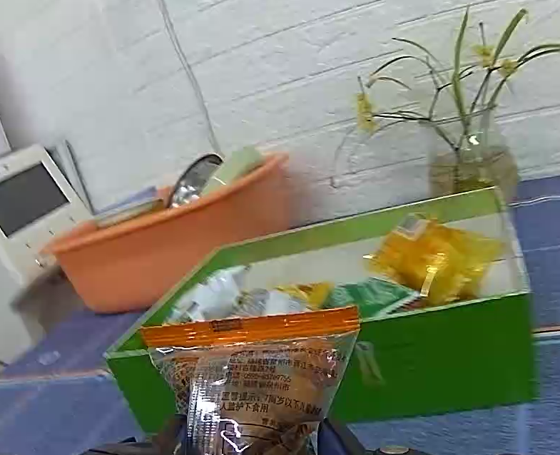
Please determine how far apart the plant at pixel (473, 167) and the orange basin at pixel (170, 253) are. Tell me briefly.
Roughly 14.1 in.

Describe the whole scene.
A clear packet with an orange top edge and printed text is in the foreground, in front of a green box holding white, yellow and green packets. Behind the box are an orange basin with items in it and a glass vase with a yellow-flowered plant. They sit on a blue surface against a white brick wall, with a white device with a dark screen at the left.

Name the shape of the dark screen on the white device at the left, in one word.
Rectangular

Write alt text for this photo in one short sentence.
A clear snack packet with an orange top is held in front of a green box of colorful packets.

